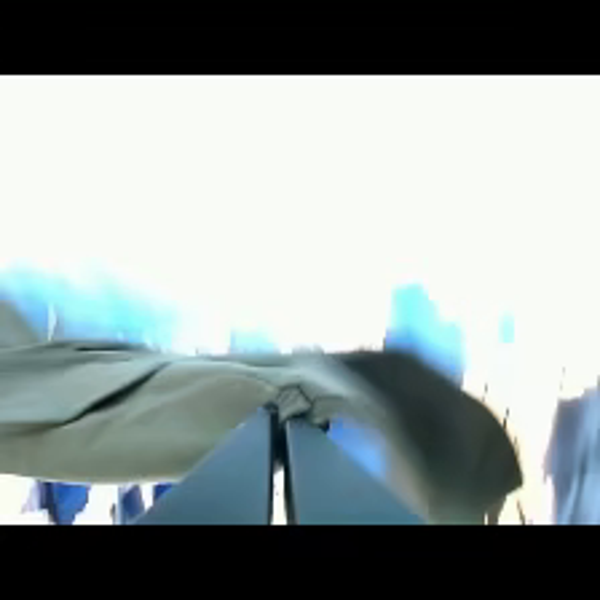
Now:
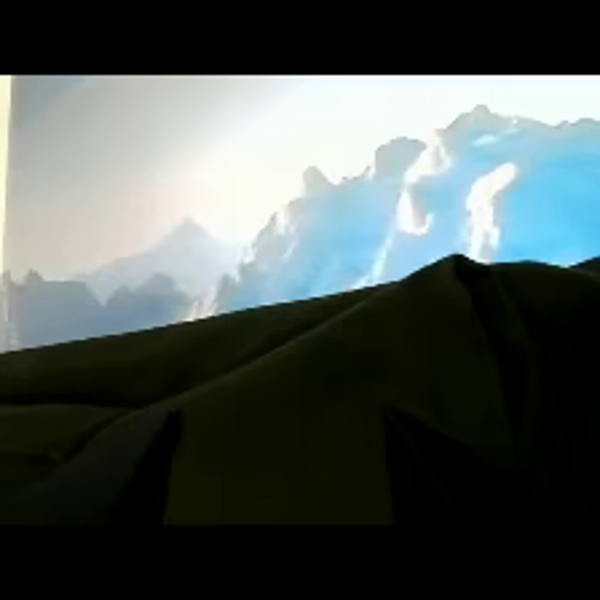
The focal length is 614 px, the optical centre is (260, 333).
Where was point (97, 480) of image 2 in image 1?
on the gripper
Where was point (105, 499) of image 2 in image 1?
on the gripper
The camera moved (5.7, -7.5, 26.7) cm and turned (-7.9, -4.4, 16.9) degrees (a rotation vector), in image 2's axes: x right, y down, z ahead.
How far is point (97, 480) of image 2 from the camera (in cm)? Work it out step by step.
Match in image 1: it moves with the camera, so can't triangulate
Depth by eye ~ 11.8 cm
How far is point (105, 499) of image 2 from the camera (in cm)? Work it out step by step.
Match in image 1: it moves with the camera, so can't triangulate
Depth by eye ~ 11.6 cm
